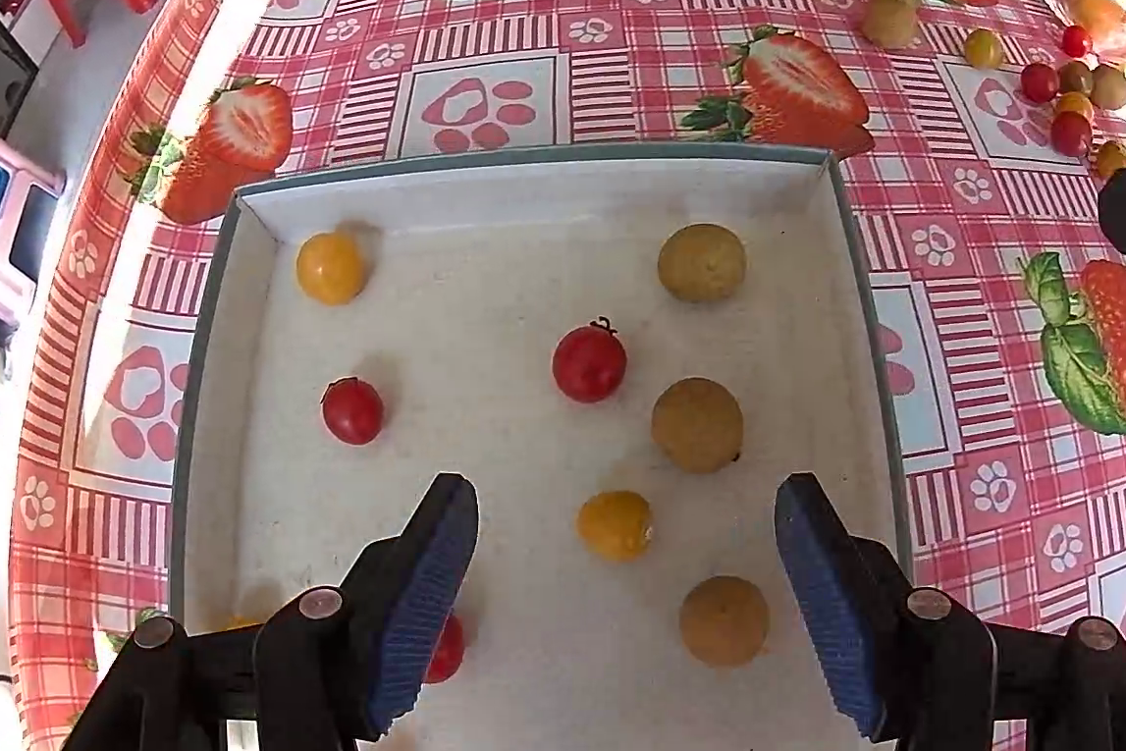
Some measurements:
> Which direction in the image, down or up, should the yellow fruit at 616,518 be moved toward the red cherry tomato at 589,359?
Up
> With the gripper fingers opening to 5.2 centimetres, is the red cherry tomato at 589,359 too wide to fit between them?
No
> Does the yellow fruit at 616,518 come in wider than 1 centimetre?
Yes
